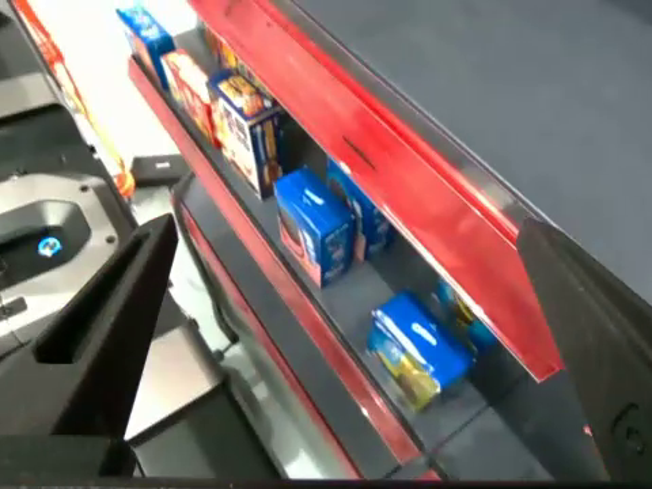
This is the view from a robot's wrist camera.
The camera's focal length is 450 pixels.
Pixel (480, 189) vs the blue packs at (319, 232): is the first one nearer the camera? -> Yep.
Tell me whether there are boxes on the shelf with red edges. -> Yes, there are.
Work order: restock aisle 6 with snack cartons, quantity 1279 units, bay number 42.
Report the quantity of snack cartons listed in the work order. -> The work order lists 1279 units of snack cartons.
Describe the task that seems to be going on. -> The gripper seems to be picking or arranging small boxes on a store-style shelf.
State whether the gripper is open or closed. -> Open
